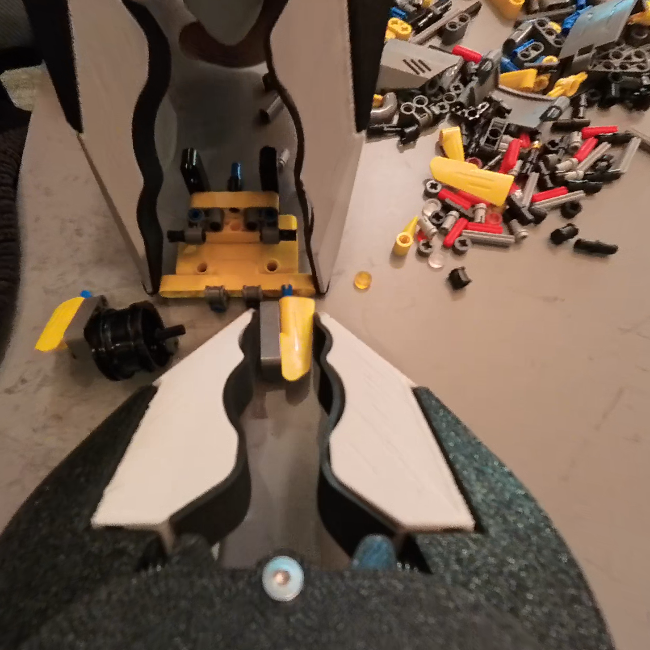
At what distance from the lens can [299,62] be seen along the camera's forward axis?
0.118 meters

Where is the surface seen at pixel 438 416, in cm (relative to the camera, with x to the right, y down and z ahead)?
(2.6, 2.2, 8.7)

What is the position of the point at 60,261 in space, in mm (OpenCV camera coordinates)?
(-135, -32, 172)

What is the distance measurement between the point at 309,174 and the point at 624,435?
0.160 m

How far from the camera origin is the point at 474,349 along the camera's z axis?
165 mm

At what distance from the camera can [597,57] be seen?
0.712ft

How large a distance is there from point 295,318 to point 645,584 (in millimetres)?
159

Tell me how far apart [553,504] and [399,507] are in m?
0.113

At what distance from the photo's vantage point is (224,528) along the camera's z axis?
6.8 cm

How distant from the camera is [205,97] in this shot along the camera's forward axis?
0.212 metres

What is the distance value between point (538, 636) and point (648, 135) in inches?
9.78

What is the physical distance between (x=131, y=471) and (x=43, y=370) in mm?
125

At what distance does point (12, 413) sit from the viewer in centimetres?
14.5

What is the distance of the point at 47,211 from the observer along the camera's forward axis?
181mm

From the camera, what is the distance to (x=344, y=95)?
12.4 centimetres

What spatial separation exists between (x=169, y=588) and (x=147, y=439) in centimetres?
3.5

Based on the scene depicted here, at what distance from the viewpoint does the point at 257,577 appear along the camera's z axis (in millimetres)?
49

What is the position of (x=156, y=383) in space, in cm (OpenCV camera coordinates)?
(-4.5, 1.6, 9.0)
